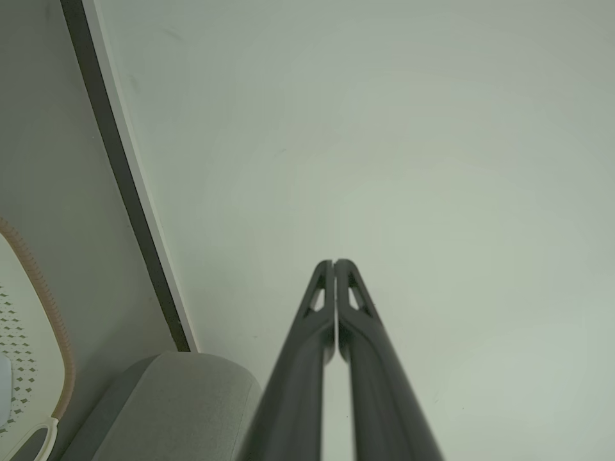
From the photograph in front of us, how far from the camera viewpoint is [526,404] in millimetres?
971

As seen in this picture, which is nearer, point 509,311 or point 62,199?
point 62,199

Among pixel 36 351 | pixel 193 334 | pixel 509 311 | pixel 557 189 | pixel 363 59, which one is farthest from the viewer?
pixel 193 334

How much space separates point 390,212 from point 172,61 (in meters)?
0.527

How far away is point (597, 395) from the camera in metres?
0.912

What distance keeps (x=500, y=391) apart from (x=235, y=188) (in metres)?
1.041

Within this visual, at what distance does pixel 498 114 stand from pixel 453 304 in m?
0.481

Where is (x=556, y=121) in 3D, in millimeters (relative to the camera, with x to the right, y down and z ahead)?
(479, -212, 567)

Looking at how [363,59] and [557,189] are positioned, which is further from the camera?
[557,189]

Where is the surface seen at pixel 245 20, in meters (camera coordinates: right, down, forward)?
(-0.106, -0.364, 0.556)

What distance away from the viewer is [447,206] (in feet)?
2.222

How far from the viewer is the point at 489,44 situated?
52.5 cm

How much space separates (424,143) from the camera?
0.619m

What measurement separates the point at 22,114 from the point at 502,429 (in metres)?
1.578

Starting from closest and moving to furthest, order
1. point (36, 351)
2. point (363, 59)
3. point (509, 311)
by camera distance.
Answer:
point (36, 351), point (363, 59), point (509, 311)

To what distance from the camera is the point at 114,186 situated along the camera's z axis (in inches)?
28.56

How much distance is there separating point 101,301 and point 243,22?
0.627 metres

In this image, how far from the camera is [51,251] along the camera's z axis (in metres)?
0.566

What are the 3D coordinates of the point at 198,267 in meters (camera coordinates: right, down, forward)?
(-0.282, 0.097, 0.834)

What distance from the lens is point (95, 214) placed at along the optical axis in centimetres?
66.9

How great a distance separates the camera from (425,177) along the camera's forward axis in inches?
25.67

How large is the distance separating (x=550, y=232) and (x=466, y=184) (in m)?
0.243
